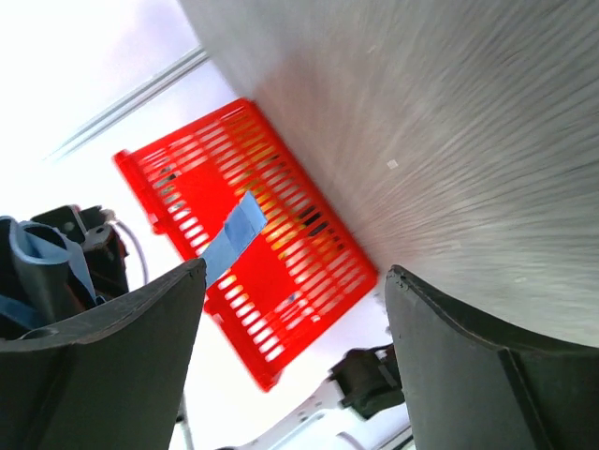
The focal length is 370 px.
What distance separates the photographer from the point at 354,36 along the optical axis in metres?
0.169

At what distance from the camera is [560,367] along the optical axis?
4.9cm

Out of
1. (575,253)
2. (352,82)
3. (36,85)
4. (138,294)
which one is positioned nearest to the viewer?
(138,294)

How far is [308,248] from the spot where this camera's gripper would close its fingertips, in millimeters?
413

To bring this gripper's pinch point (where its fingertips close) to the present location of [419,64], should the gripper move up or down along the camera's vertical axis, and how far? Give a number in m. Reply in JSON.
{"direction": "up", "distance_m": 0.078}

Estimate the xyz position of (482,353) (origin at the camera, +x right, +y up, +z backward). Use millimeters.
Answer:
(35, -25, -69)

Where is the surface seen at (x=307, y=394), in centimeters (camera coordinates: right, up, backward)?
(1.5, -39.6, -85.4)

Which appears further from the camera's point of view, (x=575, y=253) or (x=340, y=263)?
(x=340, y=263)

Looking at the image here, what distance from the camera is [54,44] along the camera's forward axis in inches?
25.78

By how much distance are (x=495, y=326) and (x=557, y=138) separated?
0.058 metres

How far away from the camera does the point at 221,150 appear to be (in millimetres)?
586

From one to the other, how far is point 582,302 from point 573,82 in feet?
0.305

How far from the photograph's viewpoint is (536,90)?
0.320ft

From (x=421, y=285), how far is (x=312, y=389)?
0.829 metres

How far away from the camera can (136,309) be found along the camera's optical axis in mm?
91

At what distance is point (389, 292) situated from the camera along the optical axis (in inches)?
5.47

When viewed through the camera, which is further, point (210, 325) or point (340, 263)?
point (210, 325)

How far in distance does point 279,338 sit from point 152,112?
0.678 meters

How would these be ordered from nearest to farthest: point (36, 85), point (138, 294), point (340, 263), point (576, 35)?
point (576, 35)
point (138, 294)
point (340, 263)
point (36, 85)

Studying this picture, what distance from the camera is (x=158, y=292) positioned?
0.341ft

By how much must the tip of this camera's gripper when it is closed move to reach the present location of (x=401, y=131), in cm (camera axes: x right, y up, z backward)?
(5.4, 6.6, -3.9)

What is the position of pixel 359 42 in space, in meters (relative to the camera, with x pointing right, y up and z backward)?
(0.027, 0.084, -0.168)

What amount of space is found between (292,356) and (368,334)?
1.272ft

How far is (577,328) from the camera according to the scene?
0.154 meters

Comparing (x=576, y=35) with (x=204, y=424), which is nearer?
(x=576, y=35)

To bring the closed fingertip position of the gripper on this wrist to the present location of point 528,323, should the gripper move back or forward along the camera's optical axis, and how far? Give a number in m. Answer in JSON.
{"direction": "forward", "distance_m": 0.047}

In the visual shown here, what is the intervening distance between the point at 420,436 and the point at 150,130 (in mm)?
952
